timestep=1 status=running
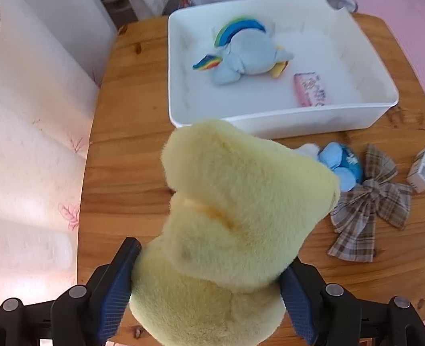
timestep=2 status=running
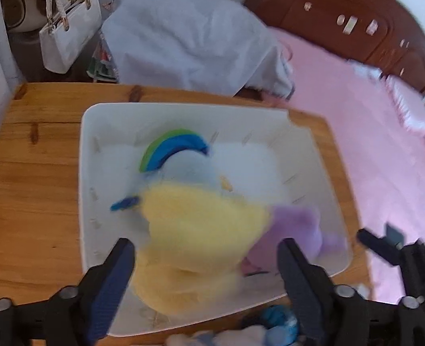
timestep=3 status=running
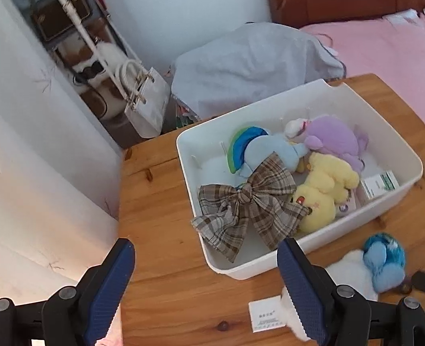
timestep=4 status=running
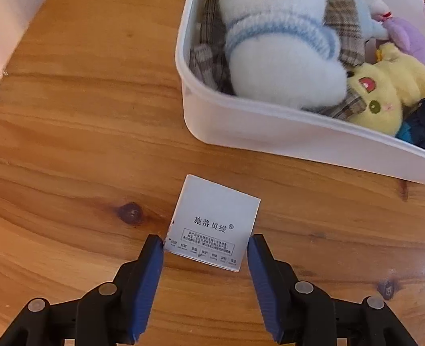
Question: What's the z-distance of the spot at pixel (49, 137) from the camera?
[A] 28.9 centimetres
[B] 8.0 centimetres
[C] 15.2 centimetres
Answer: C

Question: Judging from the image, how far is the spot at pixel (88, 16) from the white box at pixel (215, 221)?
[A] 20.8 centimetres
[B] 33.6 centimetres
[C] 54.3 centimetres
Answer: A

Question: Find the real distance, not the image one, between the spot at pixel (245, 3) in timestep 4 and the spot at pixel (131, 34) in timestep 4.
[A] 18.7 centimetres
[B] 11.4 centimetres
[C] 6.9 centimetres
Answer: B

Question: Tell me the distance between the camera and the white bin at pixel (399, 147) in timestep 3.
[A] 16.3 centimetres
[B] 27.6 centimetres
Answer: B

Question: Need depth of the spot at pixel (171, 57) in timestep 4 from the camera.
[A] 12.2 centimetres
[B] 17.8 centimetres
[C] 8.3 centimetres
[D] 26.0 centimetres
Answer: B

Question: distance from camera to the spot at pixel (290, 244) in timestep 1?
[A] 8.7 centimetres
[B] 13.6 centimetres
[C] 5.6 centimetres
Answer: A

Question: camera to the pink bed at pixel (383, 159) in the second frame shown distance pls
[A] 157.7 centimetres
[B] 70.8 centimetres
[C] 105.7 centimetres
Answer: B

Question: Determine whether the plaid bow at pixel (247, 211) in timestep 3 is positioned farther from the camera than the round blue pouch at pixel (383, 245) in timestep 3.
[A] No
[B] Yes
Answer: B

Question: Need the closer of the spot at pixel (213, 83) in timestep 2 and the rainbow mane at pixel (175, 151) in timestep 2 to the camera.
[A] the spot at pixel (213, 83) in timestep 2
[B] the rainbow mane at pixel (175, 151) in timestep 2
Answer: B

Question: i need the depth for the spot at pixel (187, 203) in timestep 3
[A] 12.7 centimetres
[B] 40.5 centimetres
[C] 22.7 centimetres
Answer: B

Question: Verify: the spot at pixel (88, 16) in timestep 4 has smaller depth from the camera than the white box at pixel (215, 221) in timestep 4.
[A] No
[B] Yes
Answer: A

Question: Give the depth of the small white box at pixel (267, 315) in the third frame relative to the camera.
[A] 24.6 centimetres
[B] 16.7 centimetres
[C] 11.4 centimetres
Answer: A

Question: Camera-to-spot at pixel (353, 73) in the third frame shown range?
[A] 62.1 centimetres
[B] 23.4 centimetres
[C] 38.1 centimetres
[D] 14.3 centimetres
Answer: A

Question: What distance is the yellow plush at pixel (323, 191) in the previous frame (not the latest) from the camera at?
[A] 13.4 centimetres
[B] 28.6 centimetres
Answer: B

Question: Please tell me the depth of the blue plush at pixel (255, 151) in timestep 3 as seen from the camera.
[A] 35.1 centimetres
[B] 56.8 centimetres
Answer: A

